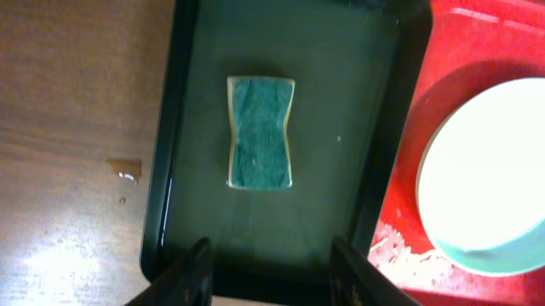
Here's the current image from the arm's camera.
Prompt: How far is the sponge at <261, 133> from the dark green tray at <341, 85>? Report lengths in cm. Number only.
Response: 8.7

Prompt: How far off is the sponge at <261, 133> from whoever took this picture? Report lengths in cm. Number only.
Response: 22.4

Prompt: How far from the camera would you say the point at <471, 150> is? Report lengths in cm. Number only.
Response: 26.6

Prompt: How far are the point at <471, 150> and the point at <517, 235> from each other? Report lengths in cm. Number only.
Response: 11.1

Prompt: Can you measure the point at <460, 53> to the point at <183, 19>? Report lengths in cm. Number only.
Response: 24.3

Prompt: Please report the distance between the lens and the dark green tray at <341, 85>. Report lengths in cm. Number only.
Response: 24.6

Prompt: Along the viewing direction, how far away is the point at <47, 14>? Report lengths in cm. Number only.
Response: 22.6

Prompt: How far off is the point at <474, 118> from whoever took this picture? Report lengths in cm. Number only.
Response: 26.0

